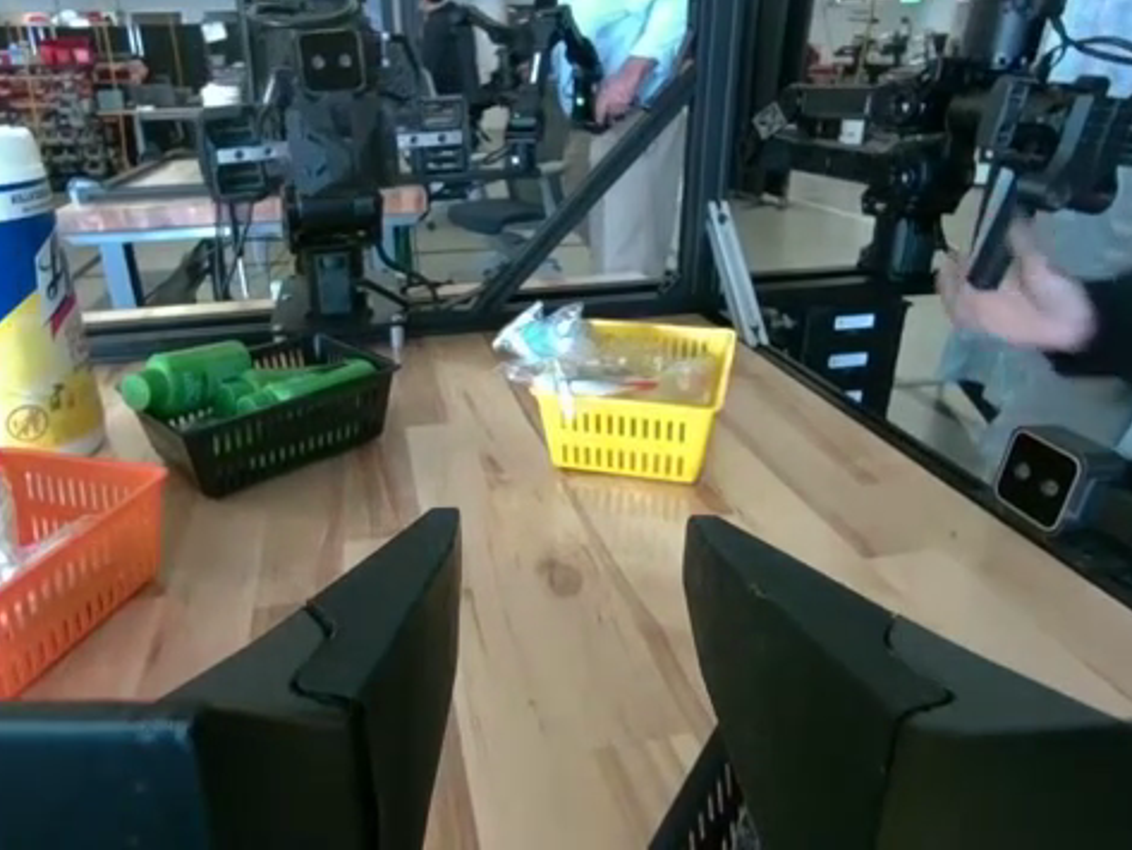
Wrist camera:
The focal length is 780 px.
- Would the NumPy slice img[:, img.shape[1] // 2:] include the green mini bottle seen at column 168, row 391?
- No
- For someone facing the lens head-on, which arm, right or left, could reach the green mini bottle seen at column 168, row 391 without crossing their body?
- Right
